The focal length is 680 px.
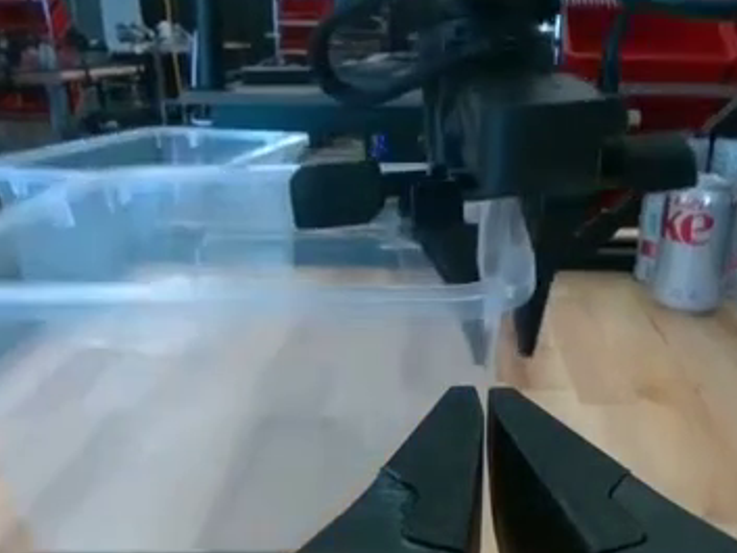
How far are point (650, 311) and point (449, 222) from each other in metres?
0.37

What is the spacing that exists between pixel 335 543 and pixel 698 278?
61.3 centimetres

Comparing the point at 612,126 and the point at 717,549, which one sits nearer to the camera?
the point at 717,549

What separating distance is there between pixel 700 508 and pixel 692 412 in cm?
10.3

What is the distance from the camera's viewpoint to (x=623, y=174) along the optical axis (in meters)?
0.28

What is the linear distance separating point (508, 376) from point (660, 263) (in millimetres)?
247

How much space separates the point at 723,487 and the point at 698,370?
14.5 centimetres

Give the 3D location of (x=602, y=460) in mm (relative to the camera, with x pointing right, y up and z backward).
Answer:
(27, -21, -76)

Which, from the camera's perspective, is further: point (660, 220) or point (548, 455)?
point (660, 220)

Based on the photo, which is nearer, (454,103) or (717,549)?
(717,549)

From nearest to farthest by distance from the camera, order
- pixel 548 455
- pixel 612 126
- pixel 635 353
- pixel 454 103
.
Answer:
1. pixel 548 455
2. pixel 612 126
3. pixel 454 103
4. pixel 635 353

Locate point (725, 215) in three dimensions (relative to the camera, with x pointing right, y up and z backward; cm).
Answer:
(32.3, 5.5, -58.6)

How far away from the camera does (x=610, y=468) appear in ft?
0.24

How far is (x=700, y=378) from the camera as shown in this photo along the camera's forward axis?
1.531 feet

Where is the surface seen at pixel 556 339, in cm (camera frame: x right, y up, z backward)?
(15.2, -5.1, -53.6)

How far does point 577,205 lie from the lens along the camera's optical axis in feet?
0.94

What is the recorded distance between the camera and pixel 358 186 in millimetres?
288

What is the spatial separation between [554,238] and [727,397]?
245 mm

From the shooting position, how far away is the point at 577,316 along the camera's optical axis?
576 mm

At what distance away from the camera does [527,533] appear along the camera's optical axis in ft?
0.26

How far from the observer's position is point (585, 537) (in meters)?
0.06

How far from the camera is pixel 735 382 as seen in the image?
462 millimetres

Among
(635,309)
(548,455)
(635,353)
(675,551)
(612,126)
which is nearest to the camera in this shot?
(675,551)
